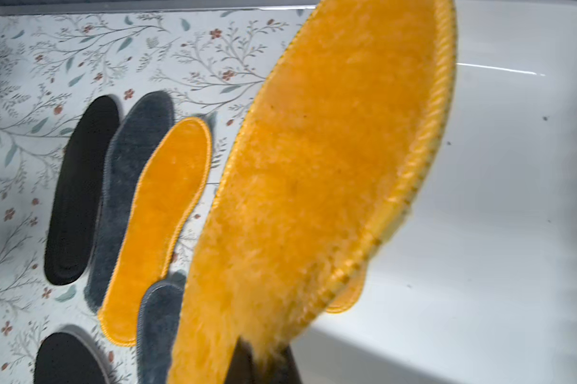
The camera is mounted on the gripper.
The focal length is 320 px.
Edge to edge, how wide is the orange-yellow insole at (173, 176), in centimeters? Reply in plain English. My estimate is 5.8 centimetres.
How far into the scene is the orange-yellow insole at (173, 176), counting from the camera, in centimeters? Reply in plain English. It's about 37.0 centimetres away.
